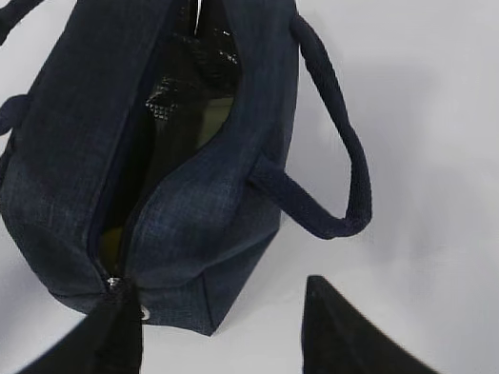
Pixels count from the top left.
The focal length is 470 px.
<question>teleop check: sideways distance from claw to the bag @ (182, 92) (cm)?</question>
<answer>2.9 centimeters to the left.</answer>
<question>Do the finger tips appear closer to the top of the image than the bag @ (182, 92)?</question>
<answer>No.</answer>
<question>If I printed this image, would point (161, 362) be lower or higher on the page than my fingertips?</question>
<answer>Lower.</answer>
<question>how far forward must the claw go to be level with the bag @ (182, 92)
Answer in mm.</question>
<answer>~359 millimeters.</answer>
